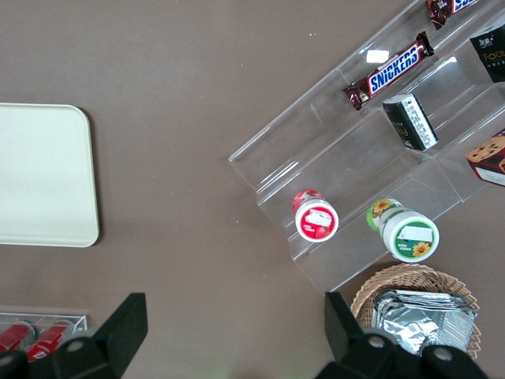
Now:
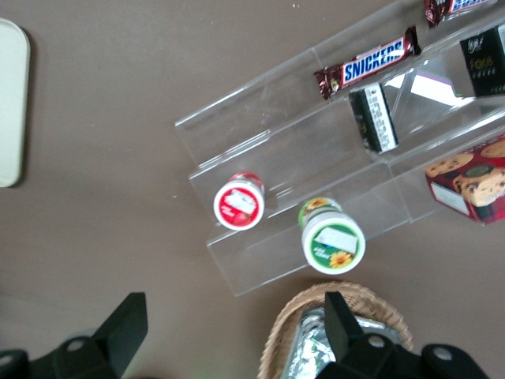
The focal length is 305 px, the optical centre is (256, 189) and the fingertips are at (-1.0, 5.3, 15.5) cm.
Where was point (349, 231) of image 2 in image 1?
[424, 225]
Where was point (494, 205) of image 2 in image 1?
out of view
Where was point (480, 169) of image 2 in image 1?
out of view
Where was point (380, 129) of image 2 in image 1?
[421, 131]
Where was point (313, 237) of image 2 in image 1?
[396, 236]
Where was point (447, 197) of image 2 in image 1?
[493, 176]
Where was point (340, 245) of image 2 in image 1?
[419, 238]
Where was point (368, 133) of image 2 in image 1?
[410, 136]
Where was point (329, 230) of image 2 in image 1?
[407, 227]
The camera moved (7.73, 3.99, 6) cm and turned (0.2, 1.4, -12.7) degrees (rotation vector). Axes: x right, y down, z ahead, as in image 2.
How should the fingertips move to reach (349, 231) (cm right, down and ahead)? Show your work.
Same point in image 1: (424, 225)
Lens distortion: small
Corrected for the turn = (424, 225) rotated by (-0.2, -1.4, 12.7) degrees = (403, 260)
Shift in x = 403 − 349 = 54 px
Pixels from centre = 403 − 256 = 147 px
Depth = (focal length × move right − pixels from centre × move ahead) / shift = (305 × 7.73 − 147 × 6) / 54 = (2357.65 − 882) / 54 = 1475.65 / 54 = 27.3 cm
Right of the camera = (x − centre x) × depth / focal length = (349 − 256) × 27.3 / 305 = 8.3 cm
Down from the camera = (y − centre y) × depth / focal length = (231 − 189) × 27.3 / 305 = 3.8 cm
From the fingertips = (right, down, depth) − fingertips = (8.3, 3.8, 27.3) − (-1.0, 5.3, 15.5) = (9.3, -1.5, 11.8) cm
Between the fingers? no
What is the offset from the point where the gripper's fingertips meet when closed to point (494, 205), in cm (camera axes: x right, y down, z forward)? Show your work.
Same point in image 1: out of view, so can't triangulate
Depth by eye ≈ 25.6 cm
Right of the camera ≈ 20.3 cm
Down from the camera ≈ 1.3 cm
From the fingertips = (right, down, depth) − fingertips = (20.3, 1.3, 25.6) − (-1.0, 5.3, 15.5) = (21.3, -4.0, 10.1) cm
Between the fingers? no
